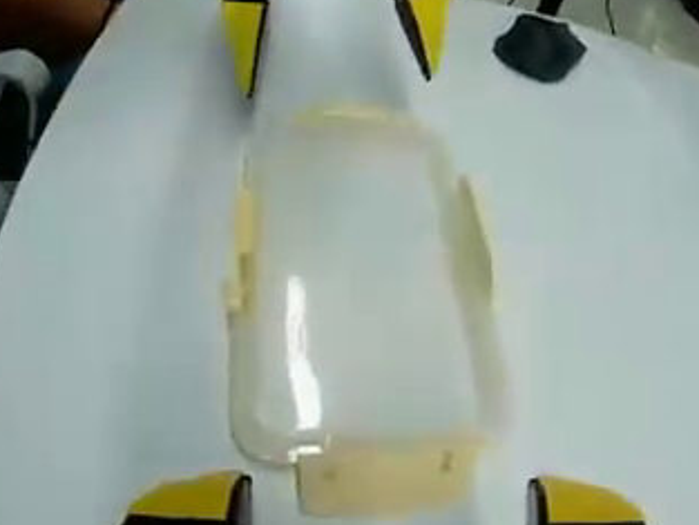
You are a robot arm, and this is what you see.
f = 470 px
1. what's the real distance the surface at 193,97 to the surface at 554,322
239 mm.
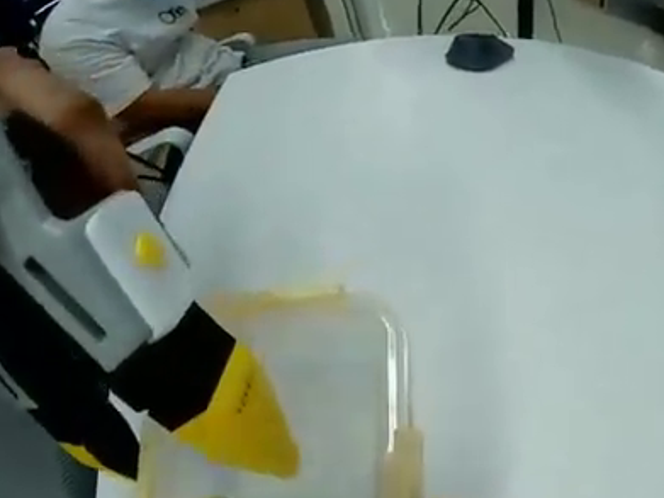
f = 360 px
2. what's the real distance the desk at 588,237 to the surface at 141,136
787 mm.
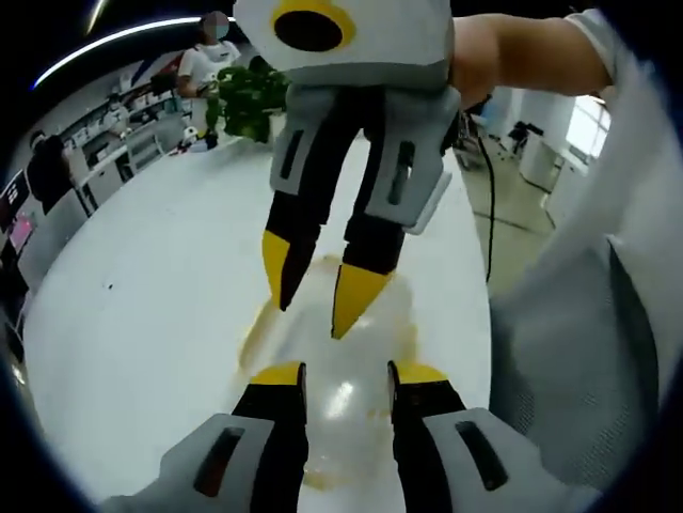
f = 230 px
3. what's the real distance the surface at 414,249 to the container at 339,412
234 mm.
